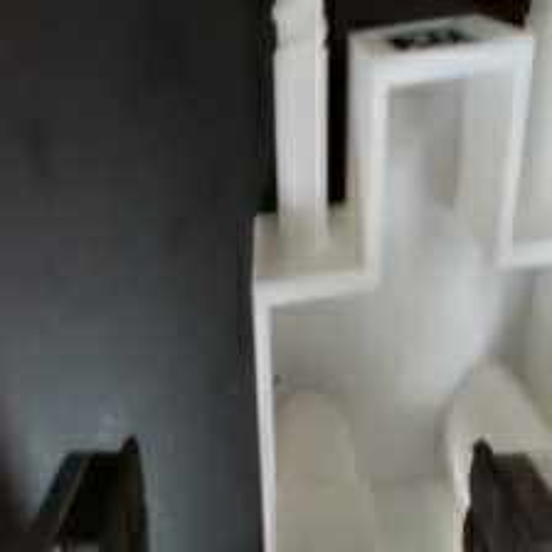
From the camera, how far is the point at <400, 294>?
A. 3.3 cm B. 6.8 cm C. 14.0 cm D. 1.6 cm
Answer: C
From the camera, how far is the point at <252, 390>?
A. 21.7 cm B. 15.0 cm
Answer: B
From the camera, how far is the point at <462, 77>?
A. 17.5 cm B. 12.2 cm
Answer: B
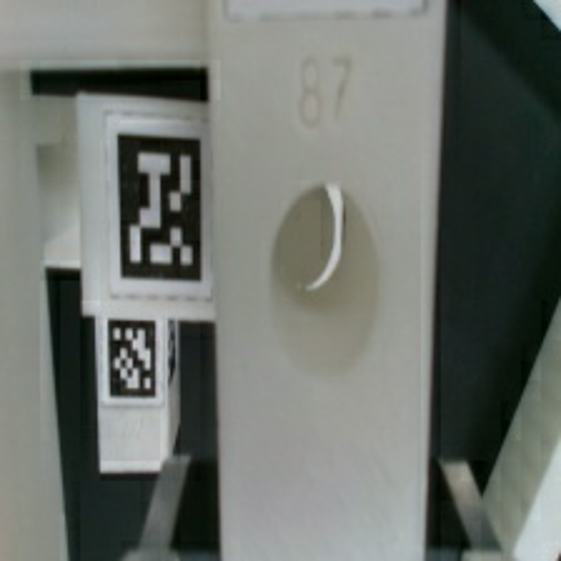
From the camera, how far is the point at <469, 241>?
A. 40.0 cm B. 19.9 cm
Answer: B
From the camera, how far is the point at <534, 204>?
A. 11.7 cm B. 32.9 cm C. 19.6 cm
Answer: C
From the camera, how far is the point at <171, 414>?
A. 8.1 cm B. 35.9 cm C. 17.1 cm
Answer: C
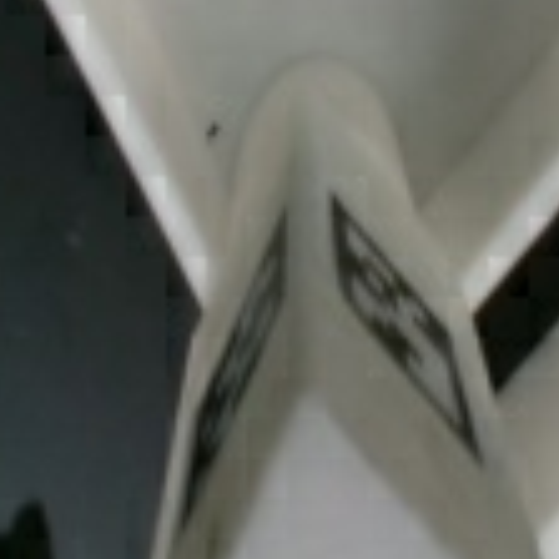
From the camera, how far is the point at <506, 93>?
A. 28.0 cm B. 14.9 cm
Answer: B
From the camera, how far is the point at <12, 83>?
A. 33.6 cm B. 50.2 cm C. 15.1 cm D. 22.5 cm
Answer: C
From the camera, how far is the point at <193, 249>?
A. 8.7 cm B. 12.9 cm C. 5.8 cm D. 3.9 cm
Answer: B
